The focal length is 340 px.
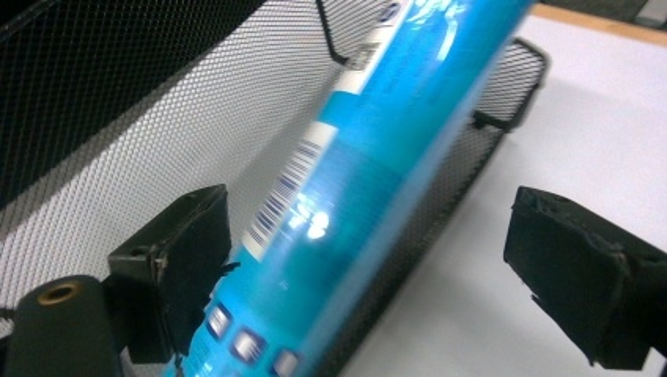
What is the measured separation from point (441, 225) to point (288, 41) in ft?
0.64

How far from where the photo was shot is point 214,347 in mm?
132

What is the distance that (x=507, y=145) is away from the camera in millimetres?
244

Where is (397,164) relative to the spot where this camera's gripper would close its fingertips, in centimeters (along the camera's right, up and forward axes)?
(1.6, 1.6, 1.8)

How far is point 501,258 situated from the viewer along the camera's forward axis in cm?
21.0

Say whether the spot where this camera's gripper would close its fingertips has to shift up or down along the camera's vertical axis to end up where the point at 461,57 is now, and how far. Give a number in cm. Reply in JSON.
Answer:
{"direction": "up", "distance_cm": 5.4}

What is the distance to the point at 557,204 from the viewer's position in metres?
0.08

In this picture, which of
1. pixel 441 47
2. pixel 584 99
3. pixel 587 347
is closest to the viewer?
pixel 587 347

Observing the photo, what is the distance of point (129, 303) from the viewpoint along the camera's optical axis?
0.200 ft

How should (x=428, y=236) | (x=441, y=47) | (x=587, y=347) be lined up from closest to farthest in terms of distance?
(x=587, y=347) → (x=441, y=47) → (x=428, y=236)

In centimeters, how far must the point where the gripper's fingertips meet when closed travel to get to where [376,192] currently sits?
2.0

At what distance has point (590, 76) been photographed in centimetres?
25.7

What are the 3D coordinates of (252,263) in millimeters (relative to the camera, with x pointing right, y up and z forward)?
(-31, -29, 133)

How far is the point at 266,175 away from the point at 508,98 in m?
0.18

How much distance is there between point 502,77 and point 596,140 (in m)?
0.09

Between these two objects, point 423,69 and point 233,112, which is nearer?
point 423,69

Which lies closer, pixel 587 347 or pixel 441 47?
pixel 587 347

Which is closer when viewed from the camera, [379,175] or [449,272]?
[379,175]

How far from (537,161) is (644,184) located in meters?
0.06

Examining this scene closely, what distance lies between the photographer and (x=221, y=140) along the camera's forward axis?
28.6cm

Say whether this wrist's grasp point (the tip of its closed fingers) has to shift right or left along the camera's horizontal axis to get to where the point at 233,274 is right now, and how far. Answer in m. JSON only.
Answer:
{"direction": "left", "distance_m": 0.048}

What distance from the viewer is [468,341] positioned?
0.635 ft

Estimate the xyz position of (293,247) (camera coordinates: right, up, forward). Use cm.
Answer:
(-1.5, -2.2, 12.9)

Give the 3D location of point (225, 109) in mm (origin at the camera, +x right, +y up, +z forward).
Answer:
(-89, 66, 283)

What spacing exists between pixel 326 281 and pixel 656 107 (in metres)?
0.27

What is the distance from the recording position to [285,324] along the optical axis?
128 mm

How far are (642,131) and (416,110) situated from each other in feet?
0.67
